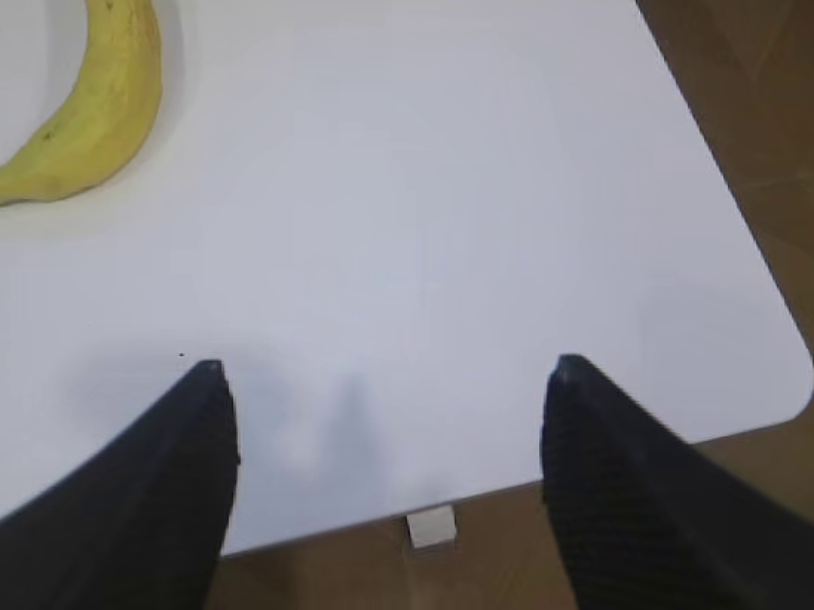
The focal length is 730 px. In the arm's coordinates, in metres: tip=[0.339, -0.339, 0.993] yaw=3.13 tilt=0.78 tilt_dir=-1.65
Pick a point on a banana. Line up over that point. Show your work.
Banana: pixel (95, 134)
Where the gripper would land: (349, 452)
Error right in the image ≈ -0.121 m
Error up in the image ≈ 0.146 m
Image right, in the arm's axes = (cos(yaw), sin(yaw)) = (cos(3.13), sin(3.13)) = (-1.000, 0.012)
Image up, in the arm's axes = (-sin(yaw), cos(yaw)) = (-0.012, -1.000)
Move = error right * image right + error up * image up = -0.121 * (-1.000, 0.012) + 0.146 * (-0.012, -1.000) = (0.119, -0.147) m
Goal = tip + move = (0.339, -0.339) + (0.119, -0.147) = (0.458, -0.486) m
Length of the move = sqrt(0.119^2 + (-0.147)^2) = 0.189 m
Lined up before moving (within 0.02 m)? 0.189 >= 0.02, so no
